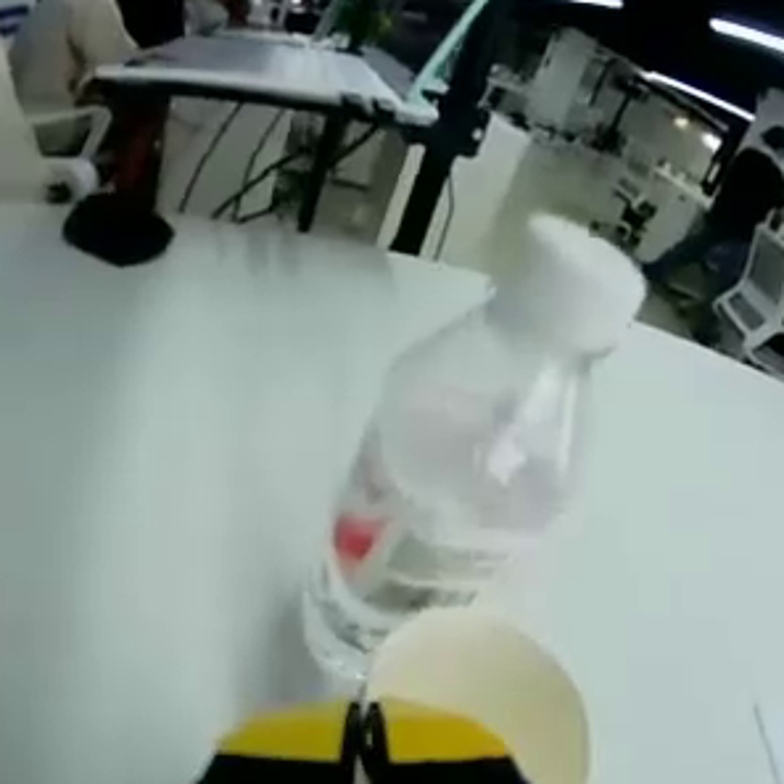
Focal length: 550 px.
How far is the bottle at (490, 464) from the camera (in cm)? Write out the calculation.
Real span: about 5.5 cm
Edge pixels: (373, 419), (568, 494)
Apparent span = sqrt((568 - 373)^2 + (494 - 419)^2) = 209 px
Depth = focal length * real span / apparent span = 550 * 5.5 / 209 = 14.5 cm
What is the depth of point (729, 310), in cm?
227.3
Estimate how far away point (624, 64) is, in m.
3.651
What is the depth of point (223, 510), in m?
0.250
